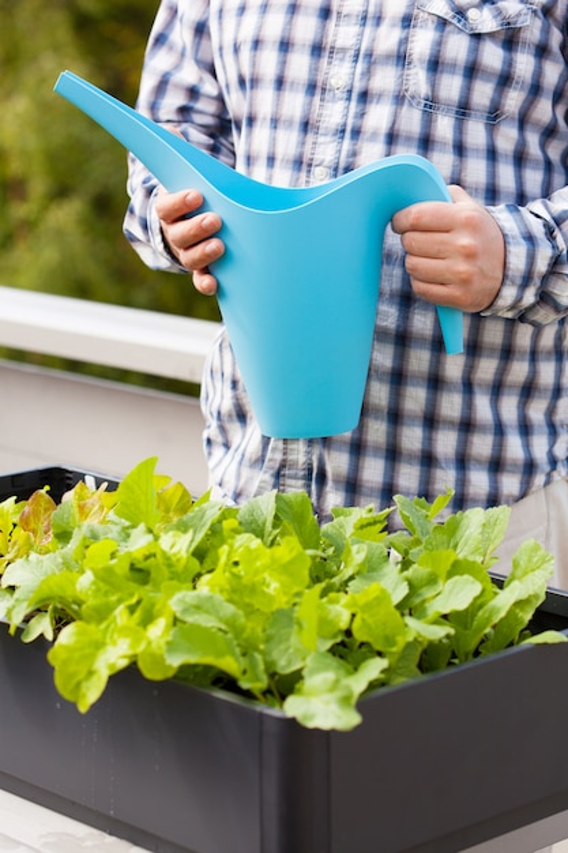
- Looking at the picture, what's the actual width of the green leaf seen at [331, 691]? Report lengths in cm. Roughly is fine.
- about 6 centimeters
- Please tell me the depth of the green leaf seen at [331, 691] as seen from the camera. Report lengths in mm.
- about 1547 millimeters
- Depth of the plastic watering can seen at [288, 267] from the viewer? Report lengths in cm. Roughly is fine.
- about 190 centimeters
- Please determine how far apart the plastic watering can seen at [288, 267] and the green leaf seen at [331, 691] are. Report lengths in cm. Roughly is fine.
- about 49 centimeters
